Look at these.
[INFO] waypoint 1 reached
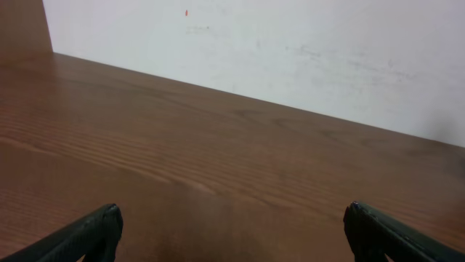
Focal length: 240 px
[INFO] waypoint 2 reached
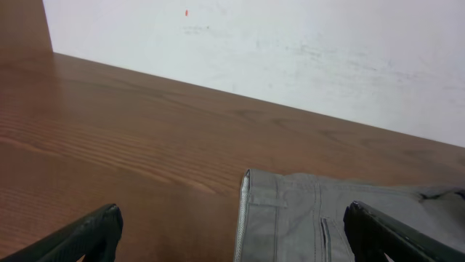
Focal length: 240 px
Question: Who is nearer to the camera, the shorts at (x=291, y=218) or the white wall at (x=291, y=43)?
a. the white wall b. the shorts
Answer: b.

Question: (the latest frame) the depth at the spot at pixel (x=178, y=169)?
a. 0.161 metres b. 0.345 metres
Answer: b.

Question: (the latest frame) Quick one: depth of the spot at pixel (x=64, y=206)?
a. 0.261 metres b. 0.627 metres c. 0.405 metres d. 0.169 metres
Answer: a.

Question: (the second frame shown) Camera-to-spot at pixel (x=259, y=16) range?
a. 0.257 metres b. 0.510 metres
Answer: b.

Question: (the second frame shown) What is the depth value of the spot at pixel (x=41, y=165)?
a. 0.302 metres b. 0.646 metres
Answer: a.

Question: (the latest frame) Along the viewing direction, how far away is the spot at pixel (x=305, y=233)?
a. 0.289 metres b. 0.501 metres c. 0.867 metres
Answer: a.

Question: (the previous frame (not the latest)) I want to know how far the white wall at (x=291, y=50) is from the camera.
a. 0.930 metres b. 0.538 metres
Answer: b.

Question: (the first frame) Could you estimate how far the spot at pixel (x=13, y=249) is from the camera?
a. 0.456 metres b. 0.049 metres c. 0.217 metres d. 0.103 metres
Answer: c.

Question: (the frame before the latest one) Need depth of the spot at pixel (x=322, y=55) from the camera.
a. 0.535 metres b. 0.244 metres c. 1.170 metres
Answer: a.

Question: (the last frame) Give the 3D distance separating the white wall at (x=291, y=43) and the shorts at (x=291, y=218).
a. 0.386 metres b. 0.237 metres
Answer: a.

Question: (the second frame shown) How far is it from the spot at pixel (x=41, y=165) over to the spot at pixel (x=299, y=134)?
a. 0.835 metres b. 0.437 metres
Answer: b.

